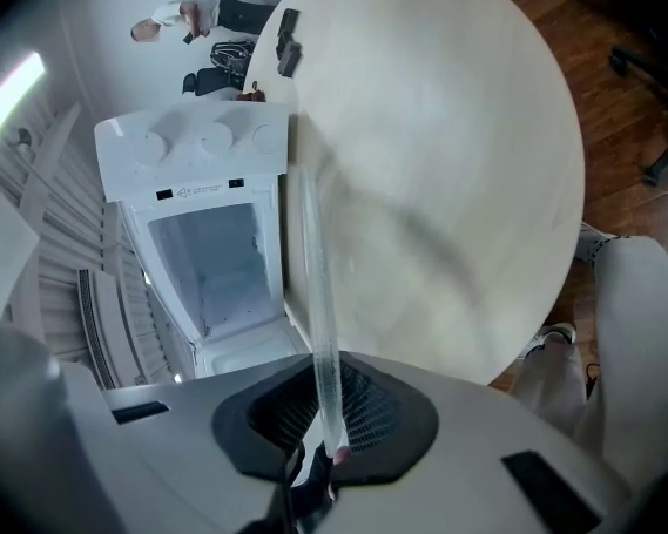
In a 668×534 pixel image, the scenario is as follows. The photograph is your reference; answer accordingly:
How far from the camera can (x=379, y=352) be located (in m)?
0.191

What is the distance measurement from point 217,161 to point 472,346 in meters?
0.316

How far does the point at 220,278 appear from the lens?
1.696ft

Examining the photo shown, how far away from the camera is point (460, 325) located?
0.109 m

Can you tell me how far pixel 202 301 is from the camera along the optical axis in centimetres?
42.1

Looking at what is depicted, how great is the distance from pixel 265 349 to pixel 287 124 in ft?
1.389

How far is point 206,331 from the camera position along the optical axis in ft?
1.137

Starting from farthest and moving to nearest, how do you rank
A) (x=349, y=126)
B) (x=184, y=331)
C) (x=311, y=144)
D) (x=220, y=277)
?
(x=220, y=277)
(x=184, y=331)
(x=311, y=144)
(x=349, y=126)

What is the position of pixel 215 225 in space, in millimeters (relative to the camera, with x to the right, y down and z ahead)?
(-329, -115, 429)

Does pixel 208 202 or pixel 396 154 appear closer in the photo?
pixel 396 154

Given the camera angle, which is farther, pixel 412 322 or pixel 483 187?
pixel 412 322

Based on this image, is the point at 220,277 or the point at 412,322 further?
the point at 220,277

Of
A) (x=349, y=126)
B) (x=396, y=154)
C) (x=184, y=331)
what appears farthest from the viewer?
(x=184, y=331)

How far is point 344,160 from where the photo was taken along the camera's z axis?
16.3 cm

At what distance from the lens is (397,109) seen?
10.2 cm

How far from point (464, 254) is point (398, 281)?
0.199 feet

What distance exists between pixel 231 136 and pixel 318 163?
4.28 inches

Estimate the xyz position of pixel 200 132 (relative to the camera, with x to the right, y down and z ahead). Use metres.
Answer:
(-0.149, -0.152, 0.138)

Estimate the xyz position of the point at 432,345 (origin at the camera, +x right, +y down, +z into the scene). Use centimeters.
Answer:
(8.4, 6.6, 13.2)

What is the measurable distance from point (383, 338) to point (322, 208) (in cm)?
17.2

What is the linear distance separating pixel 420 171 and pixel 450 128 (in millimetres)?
35

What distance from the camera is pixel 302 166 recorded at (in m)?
0.233

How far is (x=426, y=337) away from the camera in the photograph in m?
0.136
